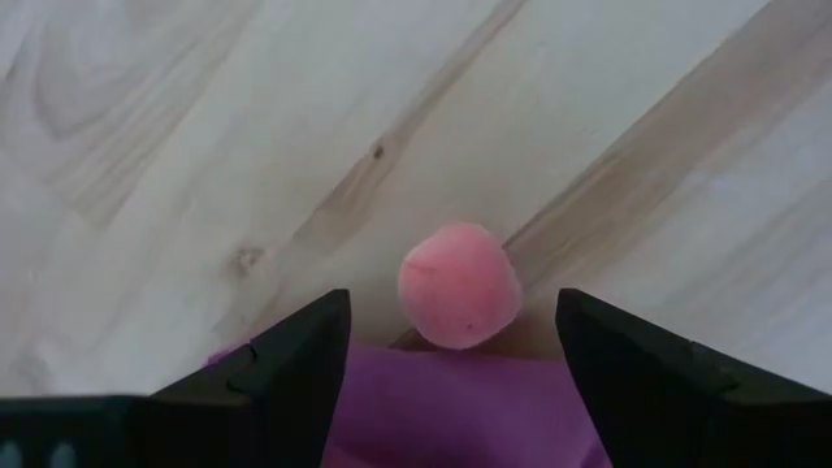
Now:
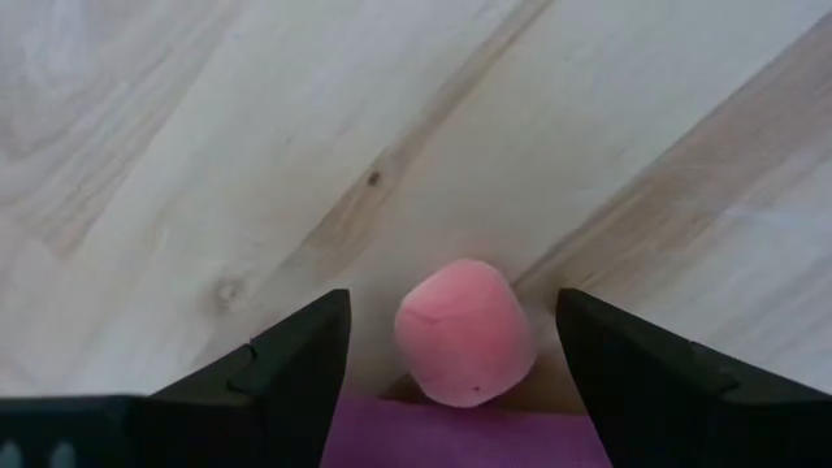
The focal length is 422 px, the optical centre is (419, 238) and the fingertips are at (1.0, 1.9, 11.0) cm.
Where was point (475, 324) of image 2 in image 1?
[470, 279]
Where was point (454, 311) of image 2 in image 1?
[452, 268]
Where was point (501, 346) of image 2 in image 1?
[491, 293]
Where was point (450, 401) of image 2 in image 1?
[447, 343]
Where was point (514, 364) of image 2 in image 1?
[502, 311]
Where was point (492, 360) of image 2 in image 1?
[484, 309]
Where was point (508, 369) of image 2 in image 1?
[498, 316]
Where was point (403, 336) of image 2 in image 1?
[405, 287]
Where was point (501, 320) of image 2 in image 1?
[493, 276]
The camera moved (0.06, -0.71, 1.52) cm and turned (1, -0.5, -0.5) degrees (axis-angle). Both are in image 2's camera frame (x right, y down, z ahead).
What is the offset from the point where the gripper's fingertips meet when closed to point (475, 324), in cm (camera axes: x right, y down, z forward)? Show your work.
In image 1: (470, 279)
Lens distortion: small
With the camera's turn undone = (470, 279) rotated by (-1, 0.5, 0.5) degrees = (473, 287)
Parallax in y = 287 − 324 = -37 px
Pixels from centre = 287 − 238 = 49 px
Depth = (focal length × move down − pixels from centre × move ahead) / parallax = (422 × (-0.71) − 49 × 1.52) / (-37) = (-299.62 − 74.48) / (-37) = -374.1 / (-37) = 10.1 cm
Right of the camera = (x − centre x) × depth / focal length = (475 − 419) × 10.1 / 422 = 1.3 cm
Down from the camera = (y − centre y) × depth / focal length = (324 − 238) × 10.1 / 422 = 2.1 cm
Offset = (right, down, depth) − fingertips = (1.3, 2.1, 10.1) − (1.0, 1.9, 11.0) = (0.3, 0.2, -0.9) cm
Would closing now pinch that exact spot? yes
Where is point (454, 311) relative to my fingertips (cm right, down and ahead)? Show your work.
In image 1: (452, 268)
Lens distortion: small
With the camera's turn undone = (452, 268) rotated by (-1, 0.5, 0.5) degrees = (455, 276)
Parallax in y = 276 − 311 = -35 px
Pixels from centre = 276 − 238 = 38 px
Depth = (focal length × move down − pixels from centre × move ahead) / parallax = (422 × (-0.71) − 38 × 1.52) / (-35) = (-299.62 − 57.76) / (-35) = -357.38 / (-35) = 10.2 cm
Right of the camera = (x − centre x) × depth / focal length = (454 − 419) × 10.2 / 422 = 0.8 cm
Down from the camera = (y − centre y) × depth / focal length = (311 − 238) × 10.2 / 422 = 1.8 cm
Offset = (right, down, depth) − fingertips = (0.8, 1.8, 10.2) − (1.0, 1.9, 11.0) = (-0.2, -0.1, -0.8) cm
Would closing now pinch that exact spot? yes
